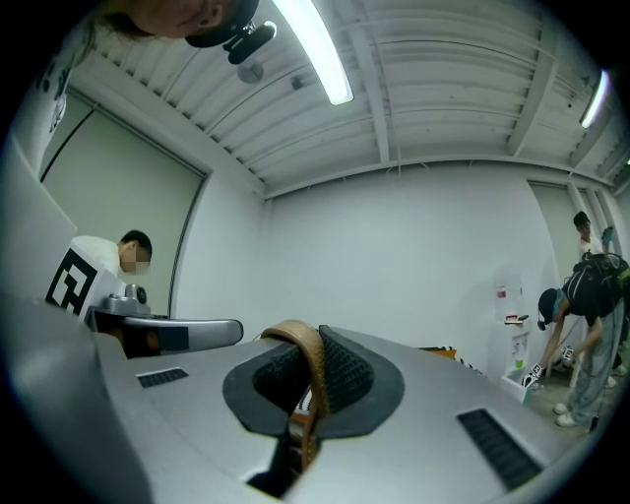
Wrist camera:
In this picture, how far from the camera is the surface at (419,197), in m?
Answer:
1.6
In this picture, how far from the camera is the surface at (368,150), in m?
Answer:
1.7
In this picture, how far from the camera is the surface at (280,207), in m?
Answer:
2.5
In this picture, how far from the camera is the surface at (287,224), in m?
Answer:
2.3
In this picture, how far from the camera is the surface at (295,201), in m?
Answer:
2.4
